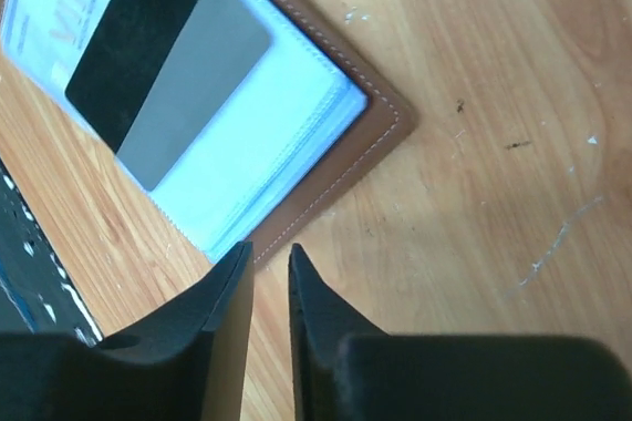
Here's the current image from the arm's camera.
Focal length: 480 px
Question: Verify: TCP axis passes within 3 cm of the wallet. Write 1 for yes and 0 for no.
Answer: 0

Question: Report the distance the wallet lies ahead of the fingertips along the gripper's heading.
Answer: About 2.6 cm, forward only.

